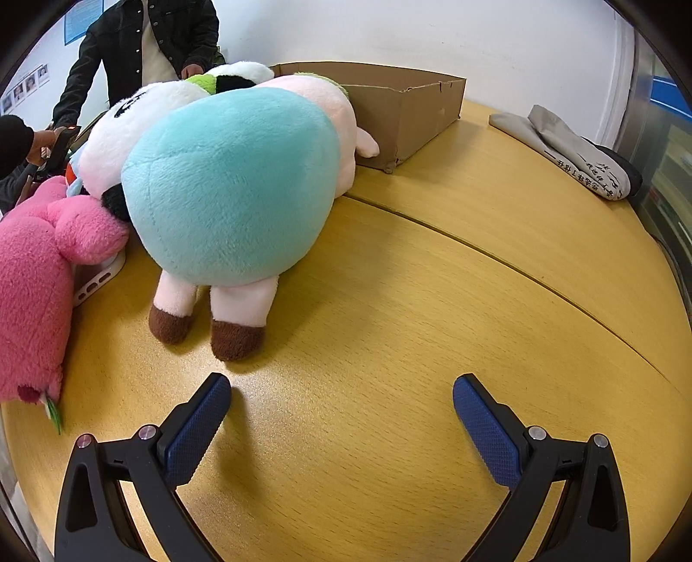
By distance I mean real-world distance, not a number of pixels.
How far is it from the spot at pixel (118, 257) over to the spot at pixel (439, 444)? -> ~9.8 inches
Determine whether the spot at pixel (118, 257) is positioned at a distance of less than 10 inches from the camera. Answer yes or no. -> yes
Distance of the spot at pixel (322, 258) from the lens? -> ~6.4 inches
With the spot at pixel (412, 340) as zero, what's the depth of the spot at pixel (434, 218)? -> ~2.3 inches
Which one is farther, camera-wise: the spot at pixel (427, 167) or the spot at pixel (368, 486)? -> the spot at pixel (427, 167)
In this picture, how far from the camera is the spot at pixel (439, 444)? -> ~3.9 inches
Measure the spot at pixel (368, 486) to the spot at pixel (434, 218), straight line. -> ~7.1 inches
